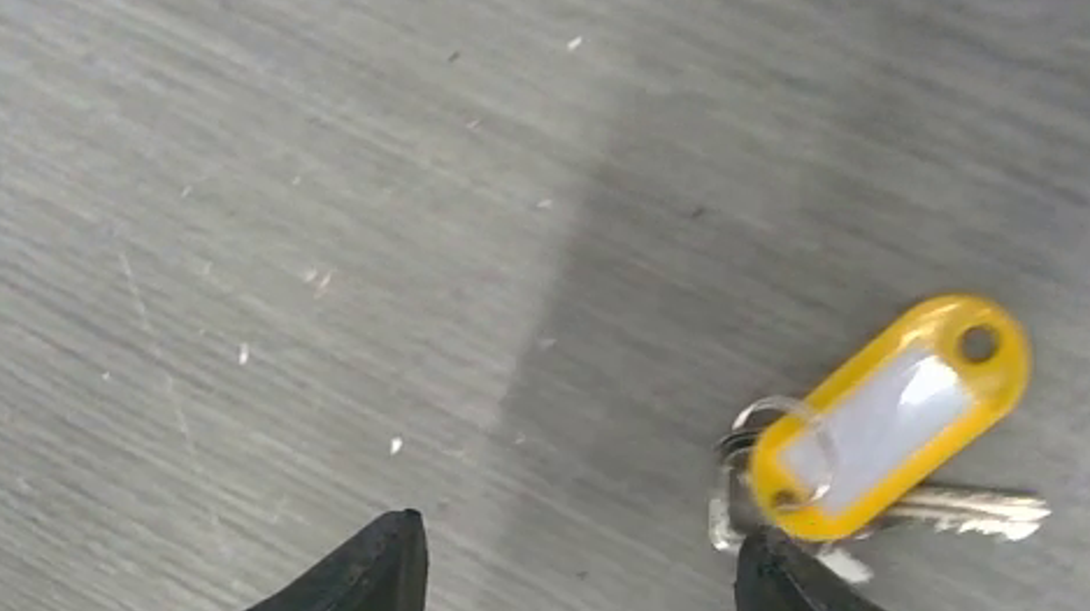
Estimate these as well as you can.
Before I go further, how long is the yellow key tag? 50 mm
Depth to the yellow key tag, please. 157 mm
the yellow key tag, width 22 mm
